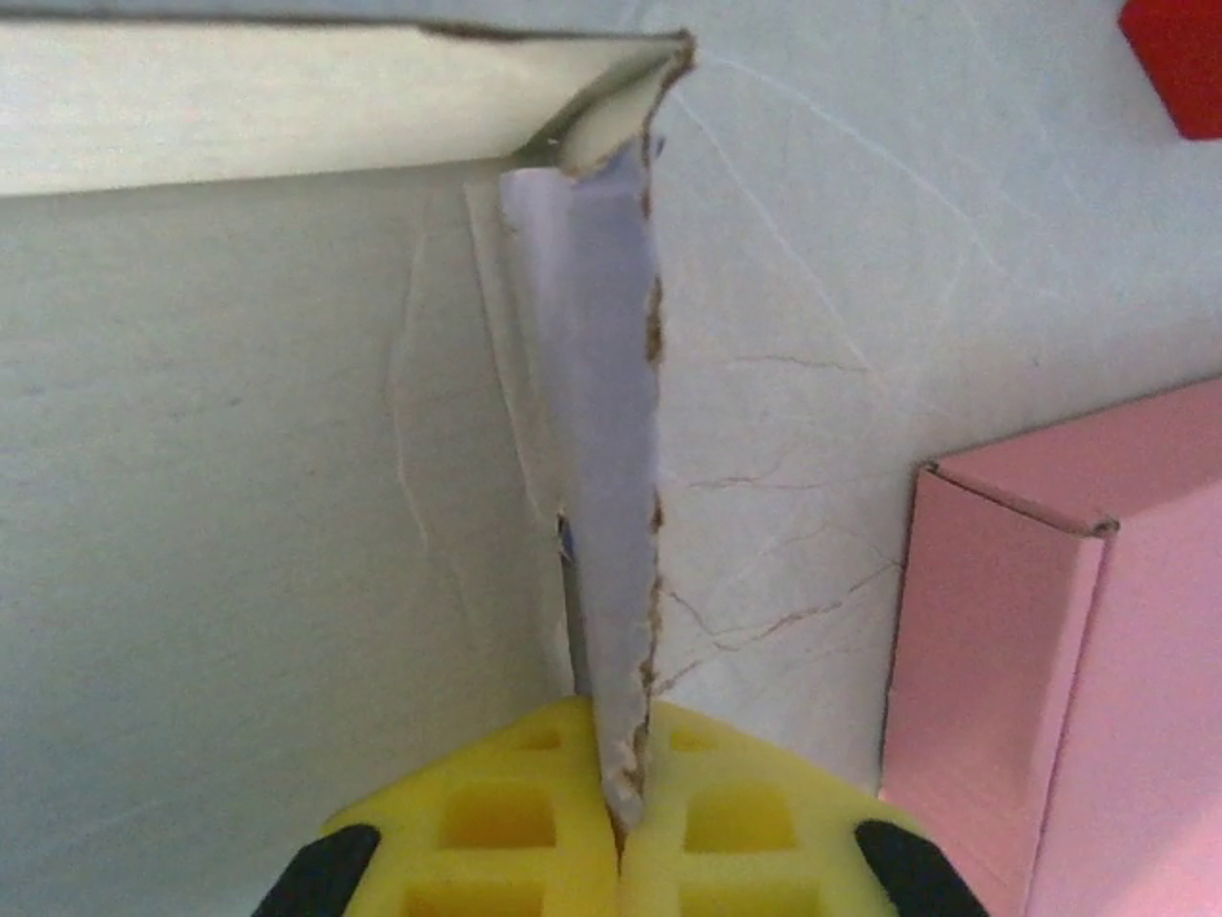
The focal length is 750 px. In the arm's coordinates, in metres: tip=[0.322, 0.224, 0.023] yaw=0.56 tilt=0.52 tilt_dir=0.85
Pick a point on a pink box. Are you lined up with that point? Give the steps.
Pink box: at (1054, 749)
Where the gripper would land: (582, 707)
Error right in the picture ~ 0.063 m
Error up in the picture ~ -0.014 m
Picture right, in the arm's axes = (cos(yaw), sin(yaw)) = (cos(0.56), sin(0.56)) = (0.847, 0.531)
Picture up, in the arm's axes = (-sin(yaw), cos(yaw)) = (-0.531, 0.847)
Move = error right * picture right + error up * picture up = 0.063 * (0.847, 0.531) + (-0.014) * (-0.531, 0.847) = (0.061, 0.022) m
Goal = tip + move = (0.322, 0.224) + (0.061, 0.022) = (0.383, 0.246) m
Length of the move = sqrt(0.061**2 + 0.022**2) = 0.065 m
Lined up (within 0.02 m)? 0.065 >= 0.02, so no
